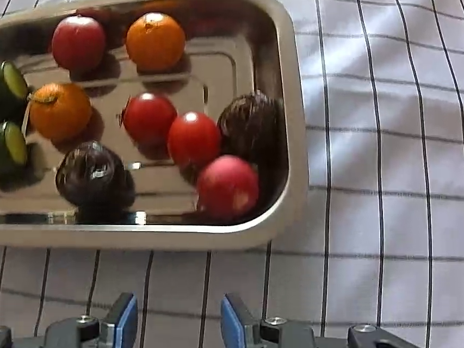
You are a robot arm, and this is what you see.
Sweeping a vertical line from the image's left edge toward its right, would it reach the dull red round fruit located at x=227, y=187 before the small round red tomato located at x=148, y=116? No.
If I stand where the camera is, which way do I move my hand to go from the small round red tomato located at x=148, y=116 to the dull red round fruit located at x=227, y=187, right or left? Right.
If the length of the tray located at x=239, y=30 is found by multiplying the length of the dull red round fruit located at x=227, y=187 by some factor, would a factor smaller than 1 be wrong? Yes.
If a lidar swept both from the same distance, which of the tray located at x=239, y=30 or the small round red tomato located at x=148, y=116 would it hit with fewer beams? The small round red tomato.
